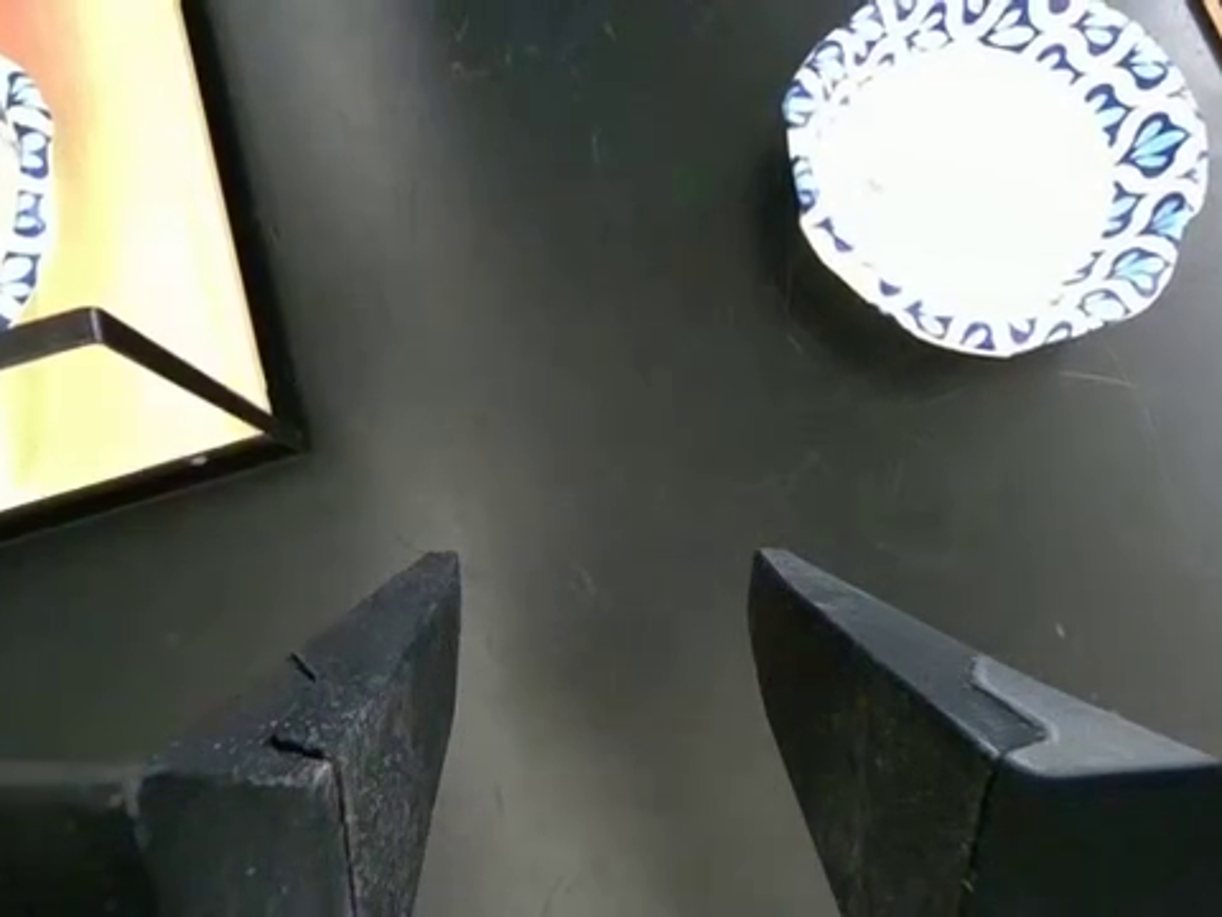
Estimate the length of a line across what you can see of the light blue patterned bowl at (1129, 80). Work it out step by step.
True size ≈ 17.6 cm
Opposite edges: (795, 178), (1205, 178)
Size in pixels = 1205 − 795 = 410 px
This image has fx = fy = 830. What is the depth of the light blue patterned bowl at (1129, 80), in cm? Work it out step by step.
Depth = focal length × true size ÷ size in pixels = 830 × 17.6 ÷ 410 = 35.6 cm
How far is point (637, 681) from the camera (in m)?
0.372
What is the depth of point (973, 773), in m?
0.063
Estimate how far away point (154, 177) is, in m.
0.383
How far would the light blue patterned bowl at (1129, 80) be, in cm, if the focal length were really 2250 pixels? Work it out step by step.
Depth = focal length × true size ÷ size in pixels = 2250 × 17.6 ÷ 410 = 96.6 cm
